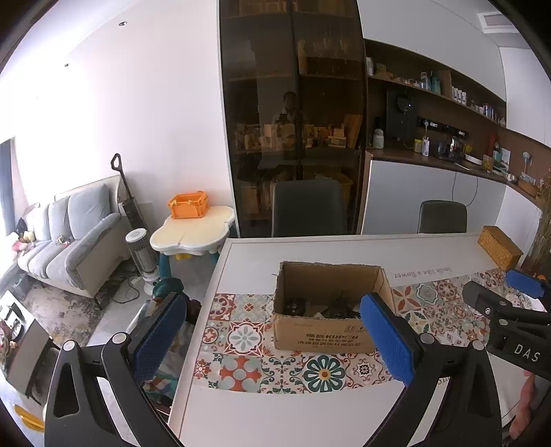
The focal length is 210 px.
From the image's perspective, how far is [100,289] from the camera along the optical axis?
1.498 m

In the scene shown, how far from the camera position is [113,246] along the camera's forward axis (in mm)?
1532

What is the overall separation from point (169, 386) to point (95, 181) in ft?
7.419

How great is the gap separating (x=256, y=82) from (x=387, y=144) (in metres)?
0.999

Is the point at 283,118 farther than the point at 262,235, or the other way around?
the point at 262,235

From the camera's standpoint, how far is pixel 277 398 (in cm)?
33.0

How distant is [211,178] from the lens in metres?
1.628

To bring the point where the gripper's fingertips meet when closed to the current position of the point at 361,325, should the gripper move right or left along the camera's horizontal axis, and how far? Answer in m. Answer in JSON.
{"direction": "right", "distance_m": 0.157}

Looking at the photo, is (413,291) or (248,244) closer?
(413,291)

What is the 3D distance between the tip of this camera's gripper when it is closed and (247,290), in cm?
49.4

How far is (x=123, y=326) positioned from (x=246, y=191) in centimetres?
140.0

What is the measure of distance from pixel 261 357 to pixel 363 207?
1.120m

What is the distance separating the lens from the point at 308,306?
1.694 ft

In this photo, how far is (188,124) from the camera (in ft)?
4.614

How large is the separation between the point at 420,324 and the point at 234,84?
1403 mm

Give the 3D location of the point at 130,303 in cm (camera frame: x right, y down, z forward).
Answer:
(-119.6, 58.5, 140.1)

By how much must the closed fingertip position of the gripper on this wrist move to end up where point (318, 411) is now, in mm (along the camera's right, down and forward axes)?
(88, 313, 166)

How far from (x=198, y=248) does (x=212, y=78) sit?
125.6 centimetres

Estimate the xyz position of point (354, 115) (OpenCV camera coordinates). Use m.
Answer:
(0.506, -0.734, 1.097)

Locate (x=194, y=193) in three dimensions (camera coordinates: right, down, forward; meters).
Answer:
(-0.641, -0.326, 1.621)

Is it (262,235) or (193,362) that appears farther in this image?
(262,235)

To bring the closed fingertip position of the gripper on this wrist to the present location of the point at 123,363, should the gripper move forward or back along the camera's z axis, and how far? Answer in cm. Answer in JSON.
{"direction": "back", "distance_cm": 7.9}

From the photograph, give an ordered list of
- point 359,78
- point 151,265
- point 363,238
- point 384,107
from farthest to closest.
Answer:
point 151,265 → point 384,107 → point 359,78 → point 363,238

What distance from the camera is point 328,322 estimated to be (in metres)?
0.337

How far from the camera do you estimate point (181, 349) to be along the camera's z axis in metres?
0.483

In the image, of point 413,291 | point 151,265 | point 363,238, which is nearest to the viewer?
point 413,291

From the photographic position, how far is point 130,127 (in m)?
1.385
